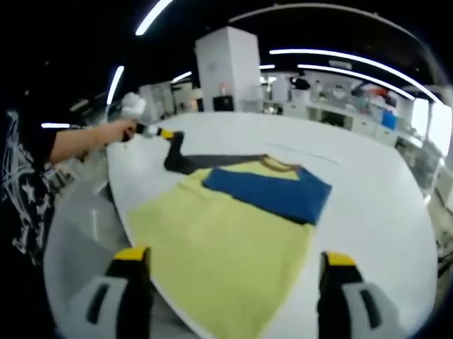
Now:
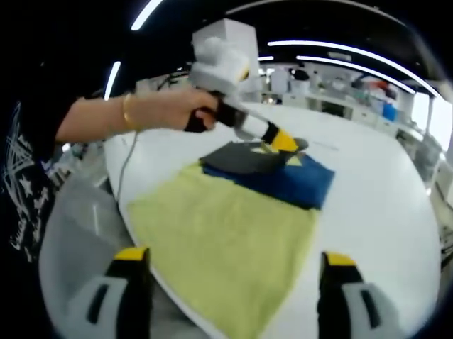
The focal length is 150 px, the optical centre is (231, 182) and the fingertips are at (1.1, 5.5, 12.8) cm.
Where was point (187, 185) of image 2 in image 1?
[186, 197]
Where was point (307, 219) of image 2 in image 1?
[302, 234]
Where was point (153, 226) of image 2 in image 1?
[152, 235]
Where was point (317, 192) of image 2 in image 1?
[313, 207]
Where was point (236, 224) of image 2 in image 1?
[232, 236]
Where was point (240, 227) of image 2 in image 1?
[236, 239]
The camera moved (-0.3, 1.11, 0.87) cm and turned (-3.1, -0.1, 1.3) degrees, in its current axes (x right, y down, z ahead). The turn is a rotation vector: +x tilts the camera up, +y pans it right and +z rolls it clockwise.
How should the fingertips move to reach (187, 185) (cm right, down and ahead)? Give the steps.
Match in image 1: (186, 197)
Lens distortion: small
Corrected for the turn = (186, 197) rotated by (3.1, 0.1, -1.3) degrees = (187, 190)
Parallax in y = 190 - 185 = 5 px, too small to triangulate
Depth ≈ 33.9 cm
Right of the camera ≈ -10.5 cm
Down from the camera ≈ 0.6 cm
Offset = (right, down, depth) - fingertips = (-10.5, 0.6, 33.9) - (1.1, 5.5, 12.8) = (-11.6, -4.9, 21.1) cm
Between the fingers? no
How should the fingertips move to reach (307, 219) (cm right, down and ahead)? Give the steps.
Match in image 1: (302, 234)
Lens distortion: too large to triangulate
Depth ≈ 22.3 cm
Right of the camera ≈ 12.7 cm
Down from the camera ≈ 6.2 cm
Offset = (right, down, depth) - fingertips = (12.7, 6.2, 22.3) - (1.1, 5.5, 12.8) = (11.6, 0.7, 9.5) cm
Between the fingers? no
